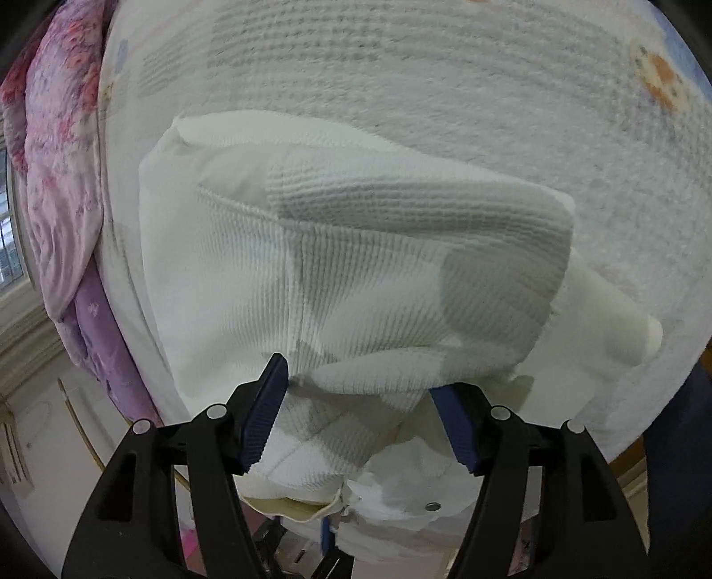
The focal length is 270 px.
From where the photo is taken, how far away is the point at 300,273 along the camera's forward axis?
0.103 m

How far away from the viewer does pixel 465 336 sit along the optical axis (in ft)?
0.297

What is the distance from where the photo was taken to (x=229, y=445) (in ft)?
0.207

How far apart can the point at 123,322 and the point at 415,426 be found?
2.155 ft

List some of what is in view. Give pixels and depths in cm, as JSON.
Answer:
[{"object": "white patterned bedsheet", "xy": [400, 67], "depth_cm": 9.1}, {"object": "large cream ribbed knit garment", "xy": [365, 267], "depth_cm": 9.4}]

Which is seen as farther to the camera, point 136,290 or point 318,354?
point 136,290

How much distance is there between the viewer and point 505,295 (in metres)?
0.081

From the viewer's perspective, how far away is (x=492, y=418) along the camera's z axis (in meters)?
0.068

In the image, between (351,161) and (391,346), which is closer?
(351,161)

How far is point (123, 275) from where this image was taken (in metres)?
0.337

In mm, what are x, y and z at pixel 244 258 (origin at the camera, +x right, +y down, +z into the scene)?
(-48, -15, 113)

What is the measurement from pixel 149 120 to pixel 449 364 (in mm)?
306

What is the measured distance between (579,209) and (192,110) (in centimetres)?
24.4

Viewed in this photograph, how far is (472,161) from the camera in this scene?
9.9 centimetres

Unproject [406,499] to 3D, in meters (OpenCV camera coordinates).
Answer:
(0.051, 0.207, 0.214)

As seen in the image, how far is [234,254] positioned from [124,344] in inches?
27.85

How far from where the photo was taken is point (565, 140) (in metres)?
0.075
